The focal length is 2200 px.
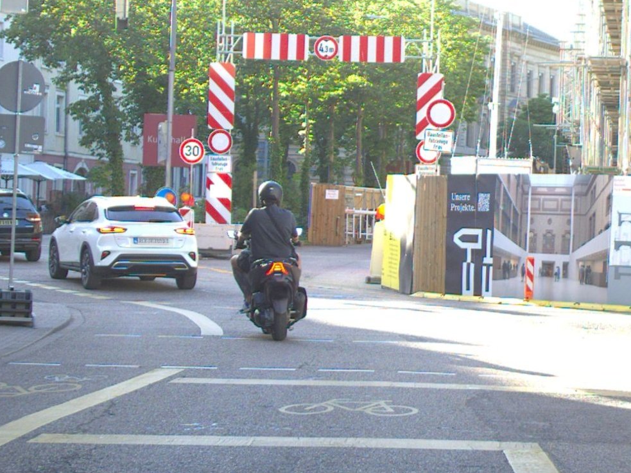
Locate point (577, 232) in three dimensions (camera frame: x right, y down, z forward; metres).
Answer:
(4.03, -0.07, 33.75)

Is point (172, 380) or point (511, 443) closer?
point (511, 443)

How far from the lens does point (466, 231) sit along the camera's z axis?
3589 cm

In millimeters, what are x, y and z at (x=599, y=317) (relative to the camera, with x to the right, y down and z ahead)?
(4098, 1157, 31623)

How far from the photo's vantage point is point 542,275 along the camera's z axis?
33.7 m

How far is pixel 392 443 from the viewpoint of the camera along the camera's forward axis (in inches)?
554

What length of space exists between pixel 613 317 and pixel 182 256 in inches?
283

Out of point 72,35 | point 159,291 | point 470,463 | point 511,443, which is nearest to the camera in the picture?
point 470,463

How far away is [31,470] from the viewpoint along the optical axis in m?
12.5

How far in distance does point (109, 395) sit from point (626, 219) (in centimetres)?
1690

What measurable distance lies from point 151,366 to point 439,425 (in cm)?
564

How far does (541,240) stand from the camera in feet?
113

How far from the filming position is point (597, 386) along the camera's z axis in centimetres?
1961

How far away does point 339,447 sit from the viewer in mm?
13800

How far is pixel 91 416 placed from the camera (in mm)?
15487

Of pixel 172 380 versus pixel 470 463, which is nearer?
pixel 470 463

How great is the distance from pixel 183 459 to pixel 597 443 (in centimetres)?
309

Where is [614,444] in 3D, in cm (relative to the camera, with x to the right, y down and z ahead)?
(198, 137, 1452)

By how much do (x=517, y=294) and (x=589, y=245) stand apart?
1665 millimetres

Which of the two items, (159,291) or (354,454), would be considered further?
(159,291)

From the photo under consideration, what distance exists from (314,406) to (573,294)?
17.7 m

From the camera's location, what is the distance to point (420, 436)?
47.9 ft

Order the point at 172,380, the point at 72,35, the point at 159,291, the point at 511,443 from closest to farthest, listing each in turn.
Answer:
the point at 511,443, the point at 172,380, the point at 159,291, the point at 72,35
